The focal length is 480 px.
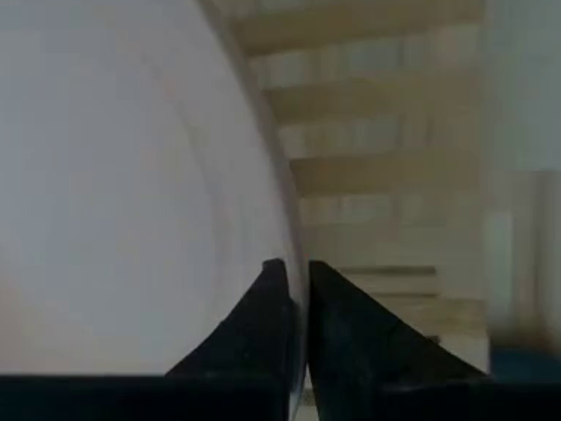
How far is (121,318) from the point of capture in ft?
0.503

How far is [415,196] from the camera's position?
6.59 inches

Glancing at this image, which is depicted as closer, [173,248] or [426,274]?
[173,248]

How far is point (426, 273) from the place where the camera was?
0.173 m

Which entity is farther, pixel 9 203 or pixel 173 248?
pixel 9 203

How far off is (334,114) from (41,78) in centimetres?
9.5

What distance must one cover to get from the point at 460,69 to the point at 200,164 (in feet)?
0.296

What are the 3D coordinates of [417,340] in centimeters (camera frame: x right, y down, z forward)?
(2.0, 1.9, 7.0)

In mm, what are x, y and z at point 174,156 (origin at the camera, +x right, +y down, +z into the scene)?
(-28, -14, 126)

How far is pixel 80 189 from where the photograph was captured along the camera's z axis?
0.478 ft

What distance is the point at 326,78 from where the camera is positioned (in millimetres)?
167

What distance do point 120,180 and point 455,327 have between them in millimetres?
126

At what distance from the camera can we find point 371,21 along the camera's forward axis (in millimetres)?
158

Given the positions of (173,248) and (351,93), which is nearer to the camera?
(173,248)

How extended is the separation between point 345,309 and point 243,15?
0.127 meters

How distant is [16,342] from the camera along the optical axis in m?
0.167

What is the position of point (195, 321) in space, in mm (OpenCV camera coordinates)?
(-25, 33, 141)

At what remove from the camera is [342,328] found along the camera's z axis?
75 millimetres

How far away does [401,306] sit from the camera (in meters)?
0.179

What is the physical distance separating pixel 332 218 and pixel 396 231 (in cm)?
2.4

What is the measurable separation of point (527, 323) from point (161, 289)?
0.276m
